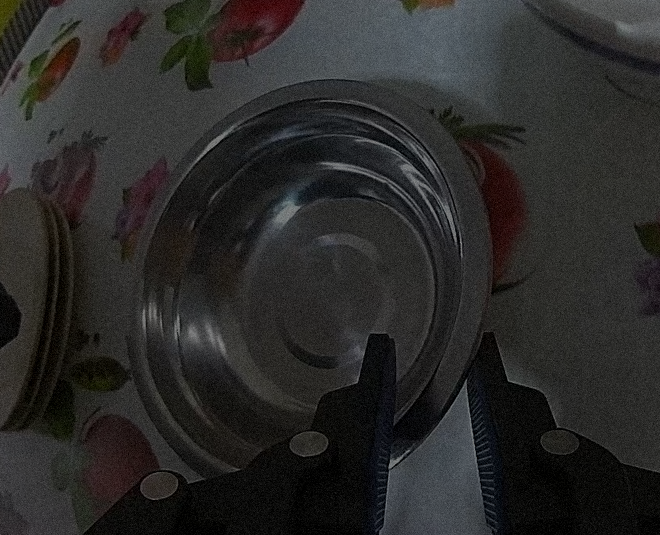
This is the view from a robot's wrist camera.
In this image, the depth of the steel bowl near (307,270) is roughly 17.6 cm.
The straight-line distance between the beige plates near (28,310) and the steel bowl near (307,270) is 17.1 cm.
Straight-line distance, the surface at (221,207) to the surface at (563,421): 13.6 cm.
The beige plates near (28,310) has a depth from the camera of 23.3 cm.
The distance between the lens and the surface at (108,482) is 20.9 cm.
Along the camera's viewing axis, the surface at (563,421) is 12.6 cm out.
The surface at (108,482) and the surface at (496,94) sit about 24.6 cm from each other.
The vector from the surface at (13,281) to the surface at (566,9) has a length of 30.8 cm.
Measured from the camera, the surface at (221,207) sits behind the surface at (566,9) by 8.9 cm.
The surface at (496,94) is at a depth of 16.3 cm.
